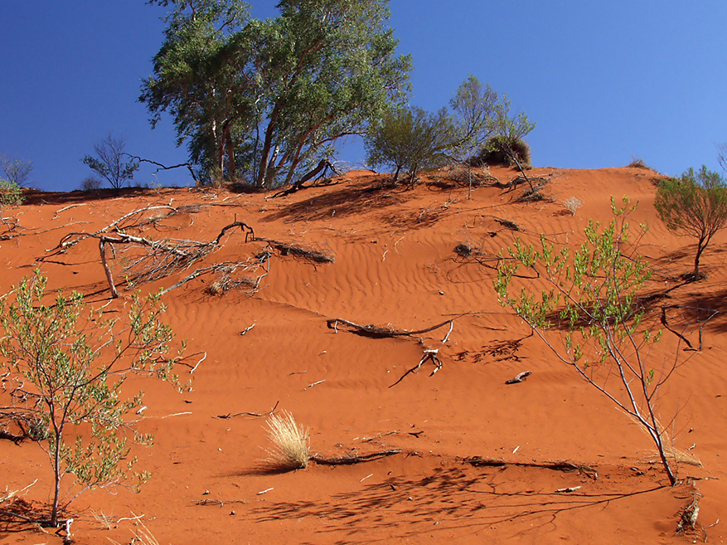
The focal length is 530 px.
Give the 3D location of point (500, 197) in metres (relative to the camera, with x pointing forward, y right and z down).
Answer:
(16.48, 4.20, -2.30)

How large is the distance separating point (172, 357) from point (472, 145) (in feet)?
47.3

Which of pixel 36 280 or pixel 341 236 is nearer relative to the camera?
pixel 36 280

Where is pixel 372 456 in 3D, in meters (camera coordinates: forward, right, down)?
(5.60, 0.09, 1.93)

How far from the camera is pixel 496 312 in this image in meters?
10.6

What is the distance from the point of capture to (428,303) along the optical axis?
11.3 metres

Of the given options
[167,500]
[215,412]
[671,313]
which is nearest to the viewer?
[167,500]

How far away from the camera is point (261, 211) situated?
16.1 meters

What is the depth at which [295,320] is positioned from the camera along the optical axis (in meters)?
10.6

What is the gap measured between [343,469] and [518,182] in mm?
13689

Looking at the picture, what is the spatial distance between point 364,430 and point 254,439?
137cm

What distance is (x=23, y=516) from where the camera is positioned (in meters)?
4.06

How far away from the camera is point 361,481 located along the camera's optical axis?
5173 millimetres

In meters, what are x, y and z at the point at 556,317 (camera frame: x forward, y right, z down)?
(10.23, 3.66, 0.85)

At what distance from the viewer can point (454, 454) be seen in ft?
18.1

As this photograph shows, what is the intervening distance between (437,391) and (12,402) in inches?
233

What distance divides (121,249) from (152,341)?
9.69 m

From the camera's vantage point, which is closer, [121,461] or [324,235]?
[121,461]

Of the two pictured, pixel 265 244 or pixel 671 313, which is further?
pixel 265 244

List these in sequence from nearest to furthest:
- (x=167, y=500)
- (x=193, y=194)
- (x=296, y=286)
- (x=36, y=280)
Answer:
(x=36, y=280), (x=167, y=500), (x=296, y=286), (x=193, y=194)

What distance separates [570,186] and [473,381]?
11479 millimetres

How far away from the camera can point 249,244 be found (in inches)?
522

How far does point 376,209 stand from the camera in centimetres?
1602
